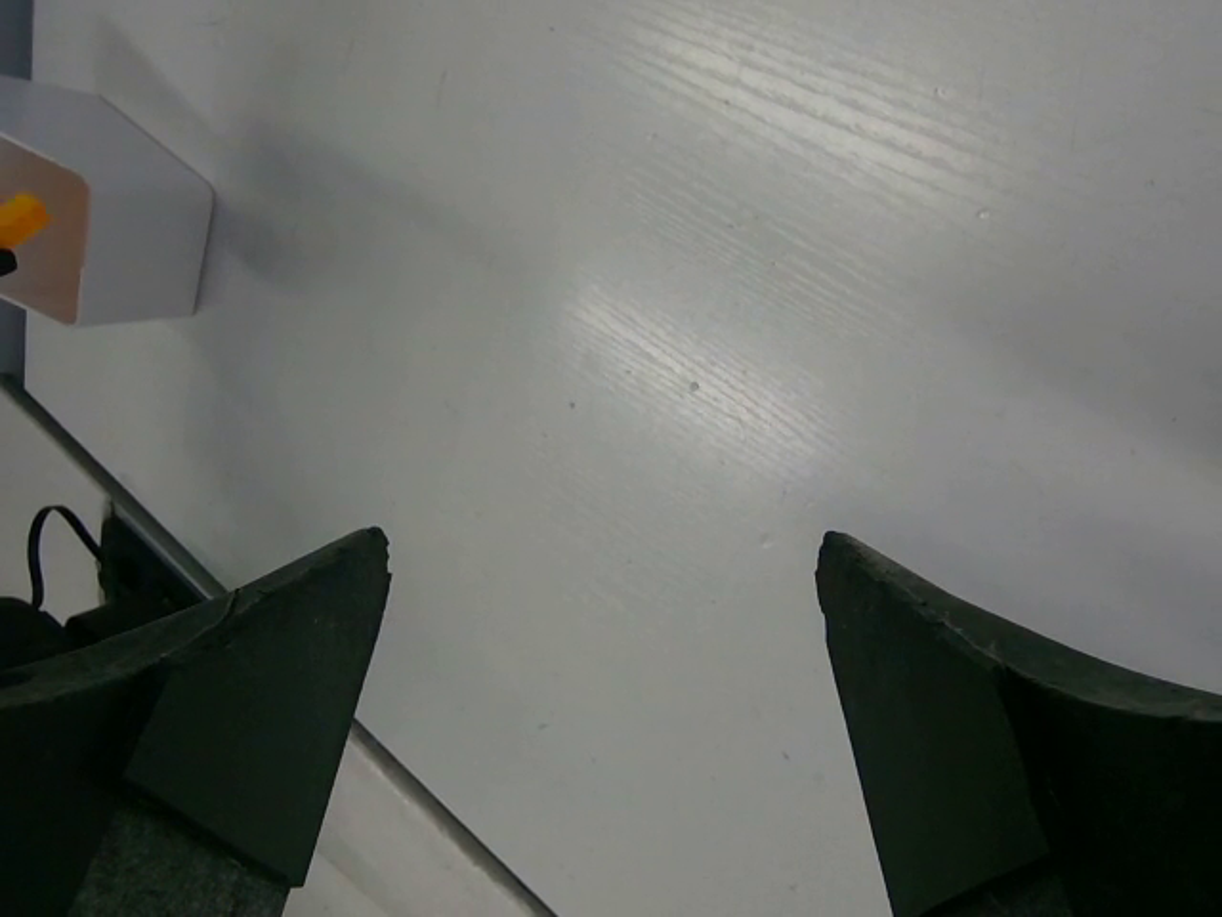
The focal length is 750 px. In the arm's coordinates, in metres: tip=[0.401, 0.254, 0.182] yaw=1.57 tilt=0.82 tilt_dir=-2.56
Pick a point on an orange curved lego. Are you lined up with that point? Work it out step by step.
Orange curved lego: pixel (23, 214)
Where the gripper would land if it went straight down: (835, 422)
Gap right in the image ≈ -0.396 m
Gap up in the image ≈ 0.089 m
Image right, in the arm's axes = (cos(yaw), sin(yaw)) = (cos(1.57), sin(1.57)) = (0.001, 1.000)
Image up, in the arm's axes = (-sin(yaw), cos(yaw)) = (-1.000, 0.001)
Move = gap right * image right + gap up * image up = -0.396 * (0.001, 1.000) + 0.089 * (-1.000, 0.001) = (-0.089, -0.396) m
New position = tip + move = (0.401, 0.254) + (-0.089, -0.396) = (0.312, -0.142) m
Length of the move = sqrt((-0.089)^2 + (-0.396)^2) = 0.406 m
Lined up (within 0.02 m)? 0.406 >= 0.02, so no
